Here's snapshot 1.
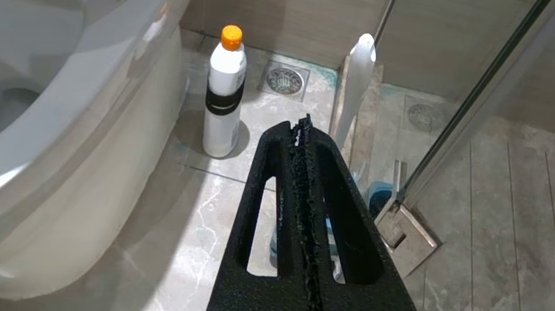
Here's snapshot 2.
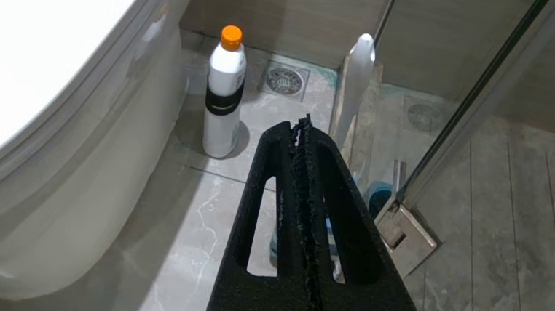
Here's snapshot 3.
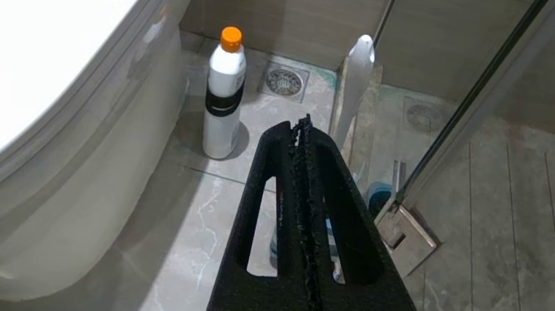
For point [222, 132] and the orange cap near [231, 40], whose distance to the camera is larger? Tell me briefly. Point [222, 132] is deeper.
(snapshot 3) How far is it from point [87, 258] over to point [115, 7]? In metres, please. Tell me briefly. Around 0.418 metres.
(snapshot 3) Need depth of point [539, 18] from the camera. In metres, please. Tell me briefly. Depth: 0.326 metres.
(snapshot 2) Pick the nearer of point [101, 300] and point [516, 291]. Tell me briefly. Pretty sure it's point [101, 300].
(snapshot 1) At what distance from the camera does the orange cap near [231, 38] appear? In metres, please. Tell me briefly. Roughly 0.704 metres from the viewpoint.
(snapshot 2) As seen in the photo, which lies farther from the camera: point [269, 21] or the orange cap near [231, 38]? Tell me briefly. Farther: point [269, 21]
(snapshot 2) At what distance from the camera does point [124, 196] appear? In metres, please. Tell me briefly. Point [124, 196] sits about 0.752 metres away.
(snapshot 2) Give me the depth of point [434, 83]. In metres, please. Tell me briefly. Roughly 1.034 metres from the viewpoint.
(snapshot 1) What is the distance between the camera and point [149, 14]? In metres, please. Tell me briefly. I'd estimate 0.506 metres.
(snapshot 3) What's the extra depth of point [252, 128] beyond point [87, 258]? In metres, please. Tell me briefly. 0.239 metres more distance.
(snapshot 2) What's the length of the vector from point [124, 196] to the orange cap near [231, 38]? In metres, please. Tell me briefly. 0.304 metres
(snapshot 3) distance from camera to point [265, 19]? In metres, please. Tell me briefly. 1.022 metres, roughly.
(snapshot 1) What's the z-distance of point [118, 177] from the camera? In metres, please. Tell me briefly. I'd estimate 0.694 metres.
